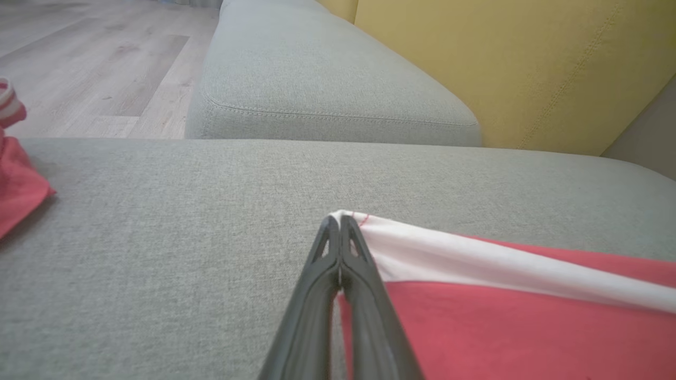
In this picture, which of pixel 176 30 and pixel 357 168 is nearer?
pixel 357 168

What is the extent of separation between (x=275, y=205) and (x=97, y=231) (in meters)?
0.095

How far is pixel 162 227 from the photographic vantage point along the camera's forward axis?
0.462 ft

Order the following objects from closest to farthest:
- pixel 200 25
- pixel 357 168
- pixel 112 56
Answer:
pixel 357 168
pixel 112 56
pixel 200 25

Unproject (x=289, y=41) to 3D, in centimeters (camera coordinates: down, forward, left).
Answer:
(-34.5, 55.1, 10.5)

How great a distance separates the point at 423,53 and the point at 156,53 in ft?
4.784

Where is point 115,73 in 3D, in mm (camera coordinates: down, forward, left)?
(-575, 1109, 996)

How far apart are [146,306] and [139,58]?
1706mm

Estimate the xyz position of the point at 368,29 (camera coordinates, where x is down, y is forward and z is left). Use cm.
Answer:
(-73.3, 108.7, -13.3)

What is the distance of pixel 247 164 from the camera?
205mm

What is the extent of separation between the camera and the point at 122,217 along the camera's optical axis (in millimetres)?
142

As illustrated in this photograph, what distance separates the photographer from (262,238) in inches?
5.73

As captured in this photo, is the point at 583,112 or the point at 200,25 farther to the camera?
the point at 200,25

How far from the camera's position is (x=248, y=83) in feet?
1.293

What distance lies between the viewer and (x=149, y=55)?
1342 mm

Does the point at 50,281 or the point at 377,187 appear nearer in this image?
the point at 50,281

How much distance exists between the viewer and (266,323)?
0.111m

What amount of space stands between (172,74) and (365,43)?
100.0 centimetres

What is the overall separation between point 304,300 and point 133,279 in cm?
10.1

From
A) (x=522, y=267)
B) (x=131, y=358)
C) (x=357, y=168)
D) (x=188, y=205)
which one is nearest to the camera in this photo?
(x=131, y=358)

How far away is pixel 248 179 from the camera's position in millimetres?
188

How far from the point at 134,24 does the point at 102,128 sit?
5.139 feet

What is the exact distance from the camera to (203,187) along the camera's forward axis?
0.172 meters
